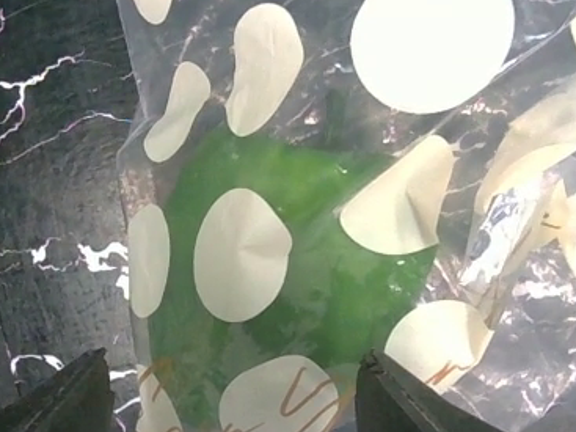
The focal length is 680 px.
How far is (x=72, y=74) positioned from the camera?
0.231 meters

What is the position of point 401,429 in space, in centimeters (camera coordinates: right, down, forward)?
(1.8, 3.4, 10.6)

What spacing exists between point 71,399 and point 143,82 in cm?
14.0

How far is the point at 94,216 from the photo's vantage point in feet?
0.756

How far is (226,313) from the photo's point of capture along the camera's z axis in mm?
150

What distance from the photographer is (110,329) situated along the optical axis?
0.230 m

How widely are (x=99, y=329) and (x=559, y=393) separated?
156mm

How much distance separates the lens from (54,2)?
23.1 cm

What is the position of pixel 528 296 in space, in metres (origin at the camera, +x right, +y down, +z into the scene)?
(0.075, 0.026, 0.219)

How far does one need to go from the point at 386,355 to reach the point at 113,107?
135 mm

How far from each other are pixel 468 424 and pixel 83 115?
0.174 m

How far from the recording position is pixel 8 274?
0.759ft

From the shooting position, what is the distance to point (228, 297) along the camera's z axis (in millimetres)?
149

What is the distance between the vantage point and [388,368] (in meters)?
0.133

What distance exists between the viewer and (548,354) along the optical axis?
22.4 cm

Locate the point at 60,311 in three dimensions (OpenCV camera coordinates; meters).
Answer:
(-0.079, 0.033, 0.231)
